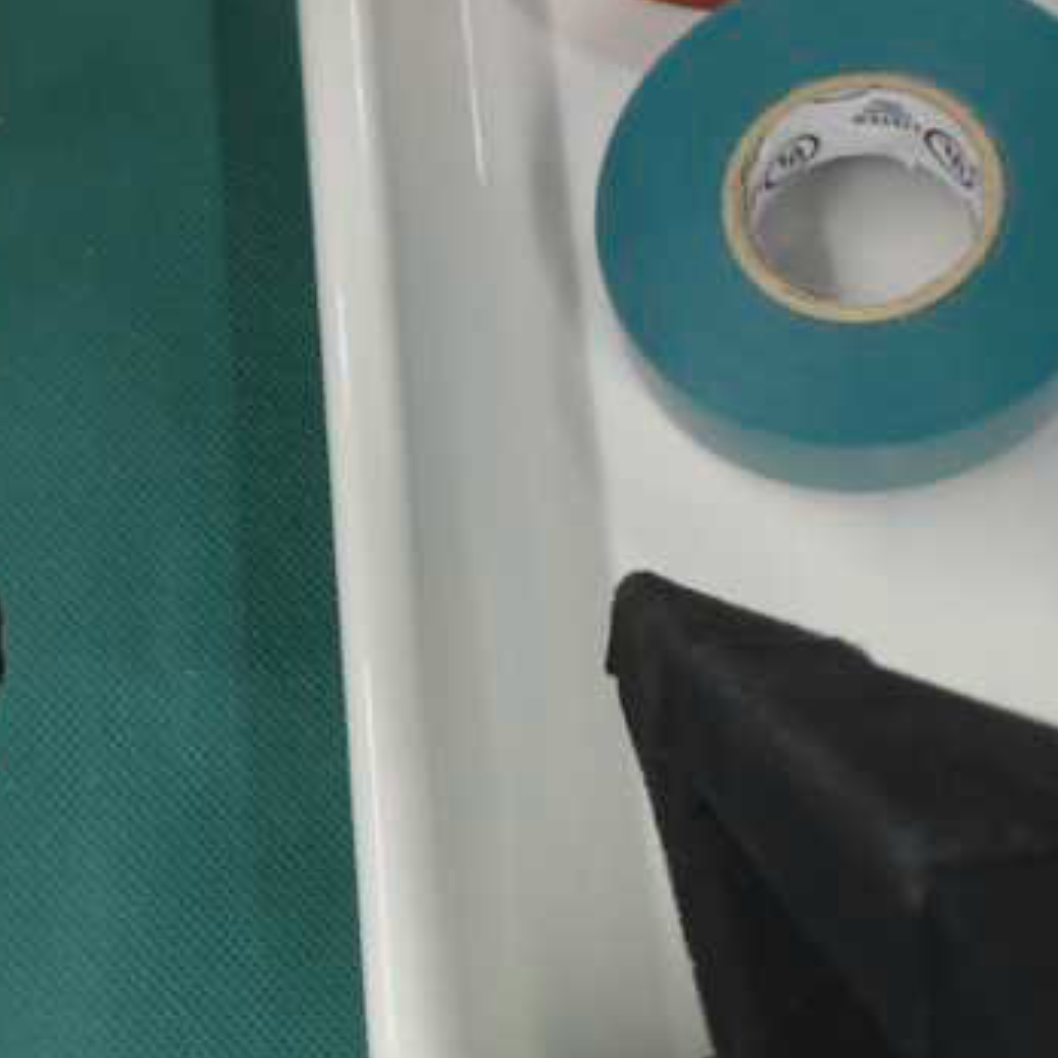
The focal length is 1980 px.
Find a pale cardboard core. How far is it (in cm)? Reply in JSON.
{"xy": [894, 117], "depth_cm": 28.2}
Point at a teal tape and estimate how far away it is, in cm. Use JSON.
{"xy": [821, 403], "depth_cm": 26.8}
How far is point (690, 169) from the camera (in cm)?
28.1
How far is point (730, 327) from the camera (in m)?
0.272
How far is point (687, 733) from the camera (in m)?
0.136
